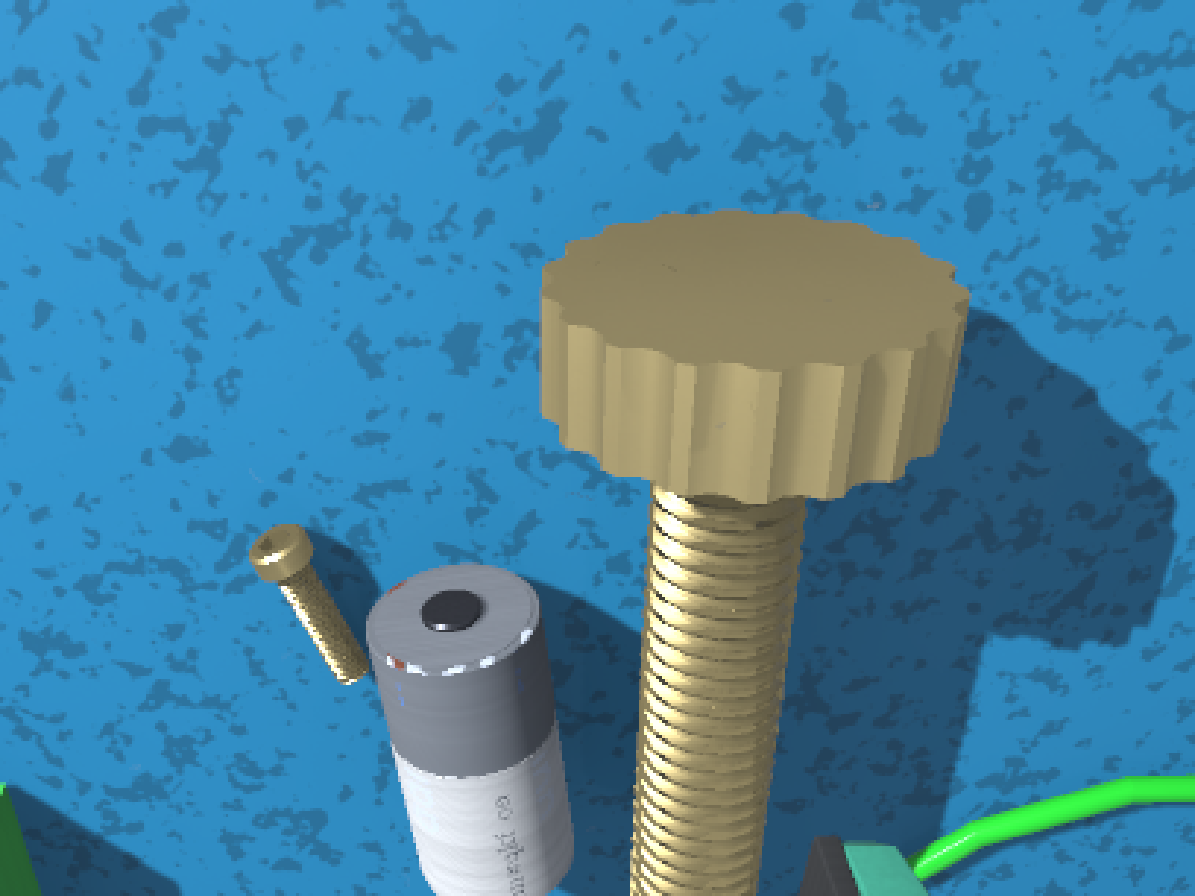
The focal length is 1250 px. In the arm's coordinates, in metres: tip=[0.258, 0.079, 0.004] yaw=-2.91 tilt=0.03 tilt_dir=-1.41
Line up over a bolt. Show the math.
Bolt: pixel (309, 595)
Where the gripper would land: (332, 419)
Error right in the picture ≈ -0.004 m
Error up in the picture ≈ -0.026 m
Picture right, in the arm's axes = (cos(yaw), sin(yaw)) = (cos(-2.91), sin(-2.91)) = (-0.973, -0.230)
Picture up, in the arm's axes = (-sin(yaw), cos(yaw)) = (0.230, -0.973)
Move = error right × picture right + error up × picture up = -0.004 × (-0.973, -0.230) + (-0.026) × (0.230, -0.973) = (-0.002, 0.026) m
Goal = tip + move = (0.258, 0.079) + (-0.002, 0.026) = (0.256, 0.105) m
Distance to move = √((-0.002)² + 0.026²) = 0.026 m
Lined up before the move (within 0.02 m)? 0.026 ≥ 0.02, so no
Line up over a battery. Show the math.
Battery: pixel (475, 733)
Where the gripper would land: (332, 419)
Error right in the picture ≈ 0.021 m
Error up in the picture ≈ -0.036 m
Picture right, in the arm's axes = (cos(yaw), sin(yaw)) = (cos(-2.91), sin(-2.91)) = (-0.973, -0.230)
Picture up, in the arm's axes = (-sin(yaw), cos(yaw)) = (0.230, -0.973)
Move = error right × picture right + error up × picture up = 0.021 × (-0.973, -0.230) + (-0.036) × (0.230, -0.973) = (-0.029, 0.030) m
Goal = tip + move = (0.258, 0.079) + (-0.029, 0.030) = (0.229, 0.109) m
Distance to move = √((-0.029)² + 0.030²) = 0.042 m
Lined up before the move (within 0.02 m)? 0.042 ≥ 0.02, so no
